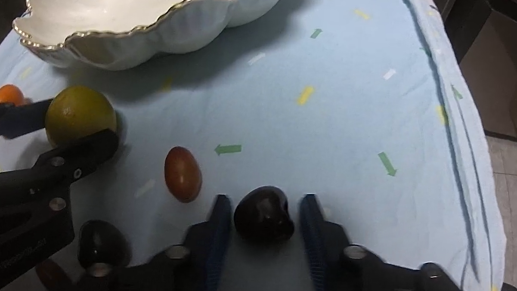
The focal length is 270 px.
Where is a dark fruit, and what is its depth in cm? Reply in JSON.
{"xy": [262, 219], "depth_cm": 10.7}
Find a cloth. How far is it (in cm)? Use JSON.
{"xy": [341, 95], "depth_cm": 16.3}
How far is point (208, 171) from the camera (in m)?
0.140
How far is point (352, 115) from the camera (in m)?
0.155
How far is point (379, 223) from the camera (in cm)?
12.2
